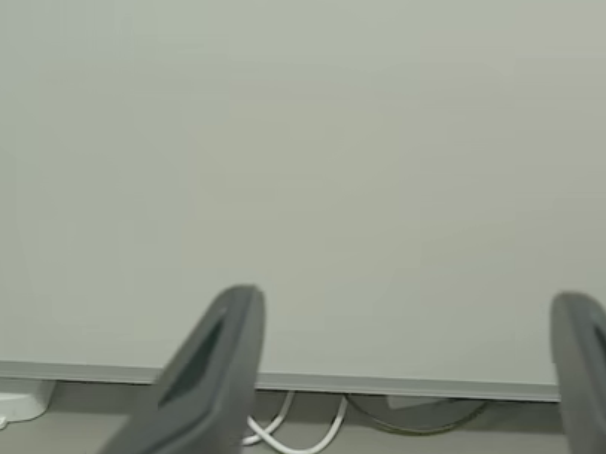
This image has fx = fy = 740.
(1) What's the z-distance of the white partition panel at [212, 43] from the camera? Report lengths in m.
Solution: 0.598m.
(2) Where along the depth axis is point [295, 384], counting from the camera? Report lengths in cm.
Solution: 73.0cm.
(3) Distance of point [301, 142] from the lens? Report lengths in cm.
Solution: 61.8cm.
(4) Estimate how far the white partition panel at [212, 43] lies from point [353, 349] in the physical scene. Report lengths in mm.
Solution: 303mm.
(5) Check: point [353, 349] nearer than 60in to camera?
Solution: Yes.
